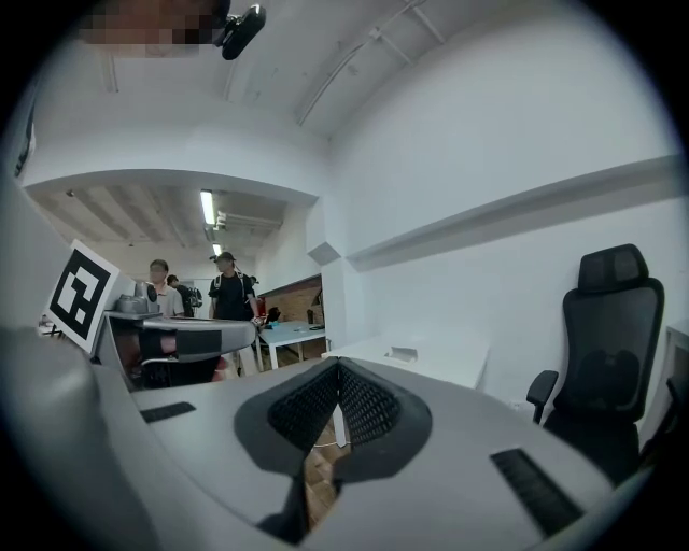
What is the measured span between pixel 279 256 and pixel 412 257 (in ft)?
9.336

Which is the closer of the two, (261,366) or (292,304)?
(261,366)

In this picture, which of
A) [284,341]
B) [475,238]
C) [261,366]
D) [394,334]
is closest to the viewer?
[475,238]

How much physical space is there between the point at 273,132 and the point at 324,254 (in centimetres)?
146.0

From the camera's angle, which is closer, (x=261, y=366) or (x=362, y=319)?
(x=362, y=319)

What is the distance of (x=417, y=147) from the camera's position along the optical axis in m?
0.861

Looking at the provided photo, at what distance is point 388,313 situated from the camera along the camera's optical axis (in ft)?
4.177

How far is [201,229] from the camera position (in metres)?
3.638

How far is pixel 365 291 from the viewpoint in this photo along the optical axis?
58.51 inches

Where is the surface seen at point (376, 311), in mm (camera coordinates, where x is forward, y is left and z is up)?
(1380, -288, -314)

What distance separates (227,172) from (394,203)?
1.372 meters

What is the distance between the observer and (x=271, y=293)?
394.4cm

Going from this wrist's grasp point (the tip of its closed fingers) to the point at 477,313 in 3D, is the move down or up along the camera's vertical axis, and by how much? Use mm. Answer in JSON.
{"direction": "down", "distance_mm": 163}

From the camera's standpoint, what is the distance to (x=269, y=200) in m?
2.828

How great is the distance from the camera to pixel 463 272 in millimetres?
827

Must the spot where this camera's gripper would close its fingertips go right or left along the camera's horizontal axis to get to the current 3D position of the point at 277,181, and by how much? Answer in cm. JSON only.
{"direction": "left", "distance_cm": 59.2}

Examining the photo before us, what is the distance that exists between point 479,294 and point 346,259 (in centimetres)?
107.7

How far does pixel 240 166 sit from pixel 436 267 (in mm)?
1754

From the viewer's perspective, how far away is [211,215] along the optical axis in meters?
2.492

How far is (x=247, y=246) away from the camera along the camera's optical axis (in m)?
4.707

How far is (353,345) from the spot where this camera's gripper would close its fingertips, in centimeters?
104.9

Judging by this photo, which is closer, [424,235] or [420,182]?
[420,182]

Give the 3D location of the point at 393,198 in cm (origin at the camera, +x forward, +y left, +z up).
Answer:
(104.1, -34.9, 53.6)

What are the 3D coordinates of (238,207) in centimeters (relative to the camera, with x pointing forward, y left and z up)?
(283.2, 212.8, 139.4)

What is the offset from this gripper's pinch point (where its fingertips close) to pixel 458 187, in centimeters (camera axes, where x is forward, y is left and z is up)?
(59.2, -61.9, 52.2)

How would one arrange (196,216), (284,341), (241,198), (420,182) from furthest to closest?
(196,216) → (241,198) → (284,341) → (420,182)

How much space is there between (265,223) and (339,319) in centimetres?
283.3
